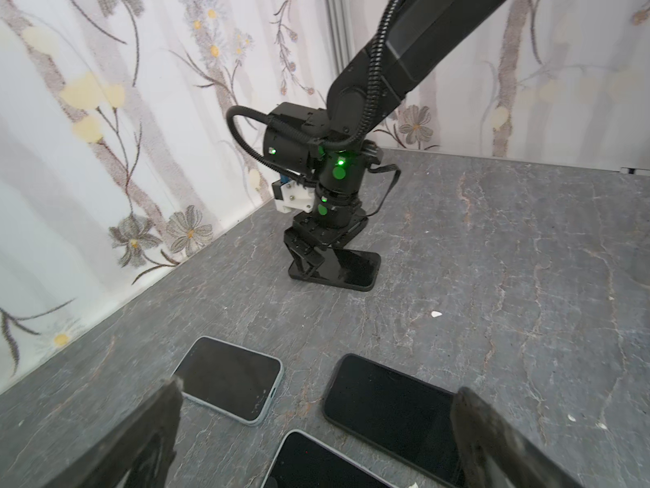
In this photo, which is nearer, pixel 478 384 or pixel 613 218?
pixel 478 384

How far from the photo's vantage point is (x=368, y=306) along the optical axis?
394mm

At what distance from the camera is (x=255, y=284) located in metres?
0.48

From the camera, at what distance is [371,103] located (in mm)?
242

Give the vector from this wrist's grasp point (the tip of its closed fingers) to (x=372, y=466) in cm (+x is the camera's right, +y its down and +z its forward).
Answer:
(4.8, 14.7, 16.7)

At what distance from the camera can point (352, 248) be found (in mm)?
495

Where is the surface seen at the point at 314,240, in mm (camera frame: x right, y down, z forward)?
(-14, -4, 374)

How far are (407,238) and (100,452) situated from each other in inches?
18.43

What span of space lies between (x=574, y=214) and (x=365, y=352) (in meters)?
0.39

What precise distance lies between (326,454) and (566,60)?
73.7 cm

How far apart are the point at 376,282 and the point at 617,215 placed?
36.9cm

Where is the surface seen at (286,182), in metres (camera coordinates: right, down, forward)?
(-0.061, -0.091, 0.428)

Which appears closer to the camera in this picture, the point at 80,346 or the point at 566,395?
the point at 566,395

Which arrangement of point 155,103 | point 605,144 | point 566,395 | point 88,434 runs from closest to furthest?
1. point 566,395
2. point 88,434
3. point 155,103
4. point 605,144

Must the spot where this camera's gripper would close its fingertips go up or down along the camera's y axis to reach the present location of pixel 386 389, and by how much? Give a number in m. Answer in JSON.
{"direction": "down", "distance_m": 0.098}

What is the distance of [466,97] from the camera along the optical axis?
0.67 metres

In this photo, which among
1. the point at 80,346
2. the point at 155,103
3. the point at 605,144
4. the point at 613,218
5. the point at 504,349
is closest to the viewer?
the point at 504,349

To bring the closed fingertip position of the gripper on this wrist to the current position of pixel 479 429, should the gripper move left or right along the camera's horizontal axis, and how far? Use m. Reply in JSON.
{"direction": "right", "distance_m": 0.048}

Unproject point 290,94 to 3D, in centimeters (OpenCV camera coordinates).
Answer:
(-9.4, -38.1, 73.4)

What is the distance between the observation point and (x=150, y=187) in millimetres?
540

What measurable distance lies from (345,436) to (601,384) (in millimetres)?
253

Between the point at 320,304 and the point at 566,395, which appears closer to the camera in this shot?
the point at 566,395

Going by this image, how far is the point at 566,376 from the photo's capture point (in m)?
0.28

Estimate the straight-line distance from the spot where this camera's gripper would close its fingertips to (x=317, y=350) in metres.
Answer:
0.28

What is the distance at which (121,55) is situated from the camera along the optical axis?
18.06 inches

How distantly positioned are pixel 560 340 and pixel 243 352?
374 millimetres

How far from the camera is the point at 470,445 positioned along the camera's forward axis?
0.277ft
